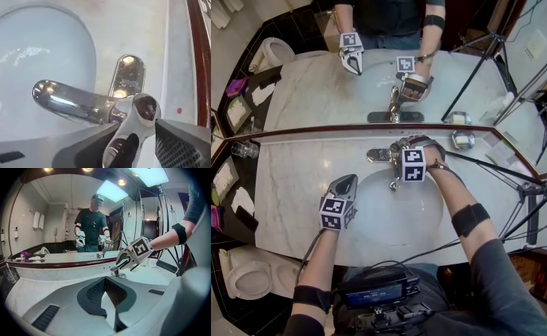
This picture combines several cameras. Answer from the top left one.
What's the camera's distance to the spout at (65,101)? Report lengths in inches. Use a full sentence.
From the viewpoint of this photo, the spout at (65,101) is 5.3 inches away.
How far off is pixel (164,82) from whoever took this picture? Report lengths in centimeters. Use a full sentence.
The distance between the lens and pixel (164,82) is 25.2 centimeters.
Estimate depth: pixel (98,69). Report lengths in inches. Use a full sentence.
The estimated depth of pixel (98,69) from the camera is 9.5 inches.
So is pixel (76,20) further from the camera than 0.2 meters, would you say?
yes
